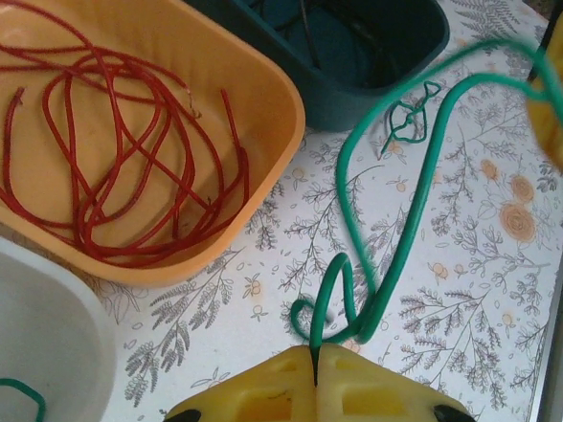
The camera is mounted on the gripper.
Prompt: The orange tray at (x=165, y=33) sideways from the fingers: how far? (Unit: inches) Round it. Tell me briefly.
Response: Looks like 4 in left.

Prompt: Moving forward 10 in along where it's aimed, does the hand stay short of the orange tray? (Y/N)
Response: N

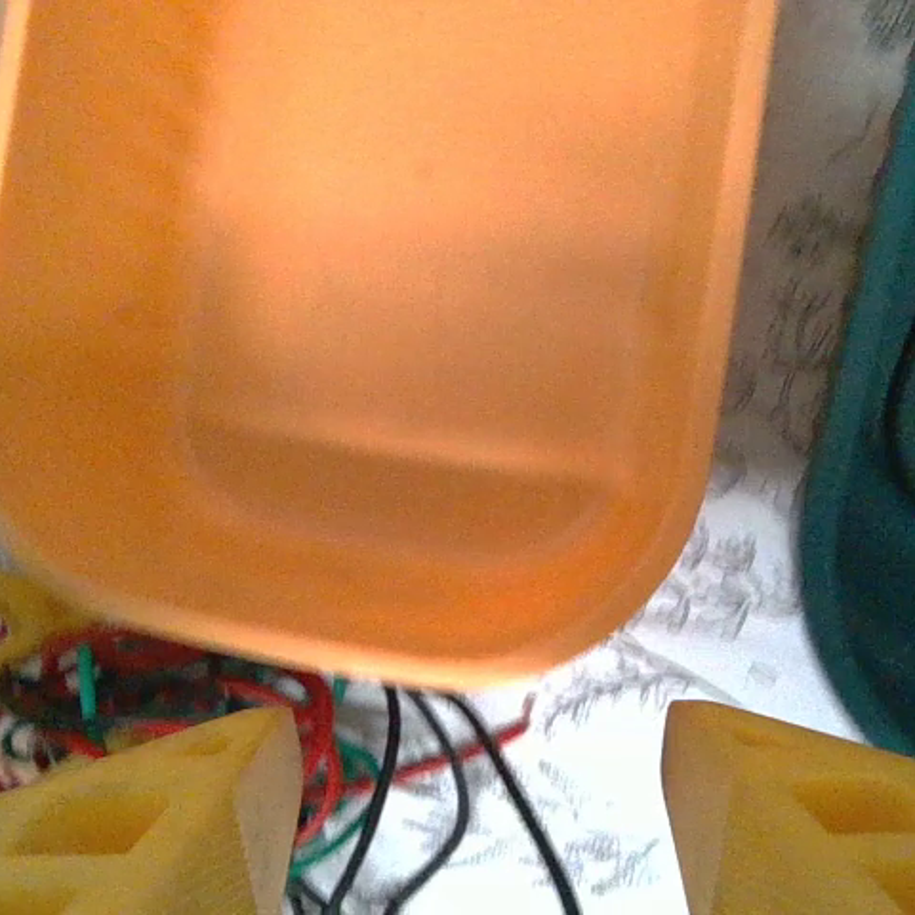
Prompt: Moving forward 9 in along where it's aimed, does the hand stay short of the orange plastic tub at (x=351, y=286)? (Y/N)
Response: N

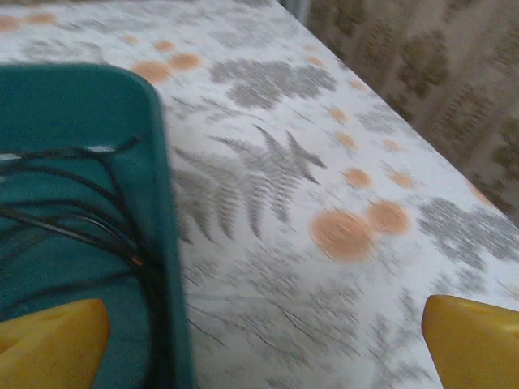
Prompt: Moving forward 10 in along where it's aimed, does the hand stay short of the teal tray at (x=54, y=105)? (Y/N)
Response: N

